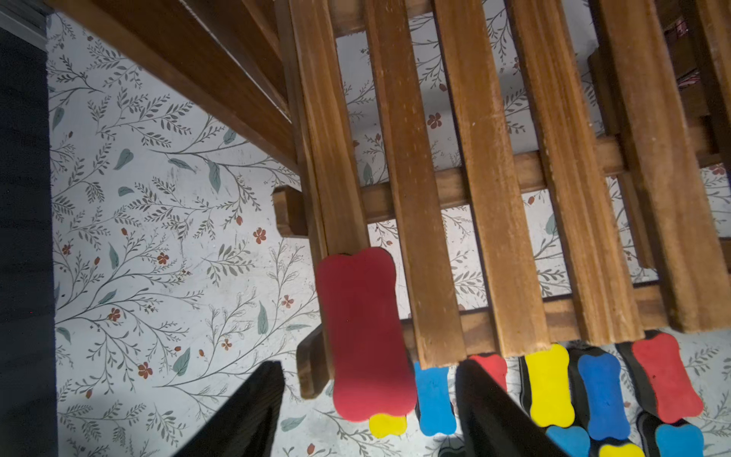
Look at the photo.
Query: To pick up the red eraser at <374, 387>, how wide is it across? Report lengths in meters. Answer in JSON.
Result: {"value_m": 0.032}
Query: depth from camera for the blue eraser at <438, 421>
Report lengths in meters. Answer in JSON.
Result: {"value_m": 0.249}
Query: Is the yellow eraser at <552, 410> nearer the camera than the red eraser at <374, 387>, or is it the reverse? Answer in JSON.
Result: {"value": "red eraser"}
